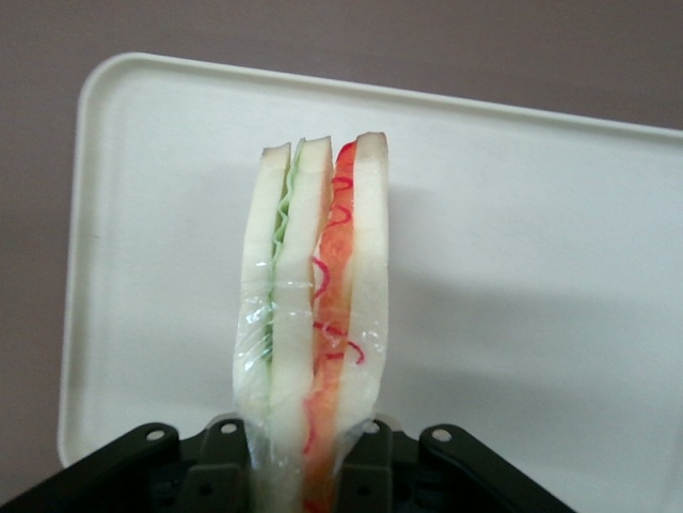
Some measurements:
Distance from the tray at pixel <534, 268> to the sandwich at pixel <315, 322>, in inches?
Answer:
6.4 in
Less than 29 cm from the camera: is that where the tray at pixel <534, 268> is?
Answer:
yes
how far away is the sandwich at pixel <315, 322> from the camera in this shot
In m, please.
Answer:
0.114 m
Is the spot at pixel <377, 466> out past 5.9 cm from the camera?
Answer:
yes
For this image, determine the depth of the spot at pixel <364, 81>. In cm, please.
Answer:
22.4 cm
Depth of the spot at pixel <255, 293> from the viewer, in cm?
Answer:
12.0 cm
